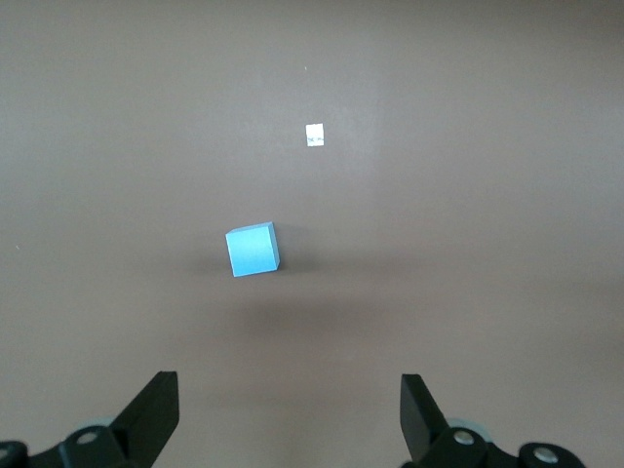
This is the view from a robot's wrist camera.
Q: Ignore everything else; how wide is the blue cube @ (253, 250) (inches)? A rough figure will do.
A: 3 in
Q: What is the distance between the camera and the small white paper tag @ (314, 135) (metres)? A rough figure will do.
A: 0.54 m
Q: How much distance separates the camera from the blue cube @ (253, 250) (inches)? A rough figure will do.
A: 21 in
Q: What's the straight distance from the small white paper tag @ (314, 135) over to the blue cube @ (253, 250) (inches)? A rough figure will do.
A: 7 in
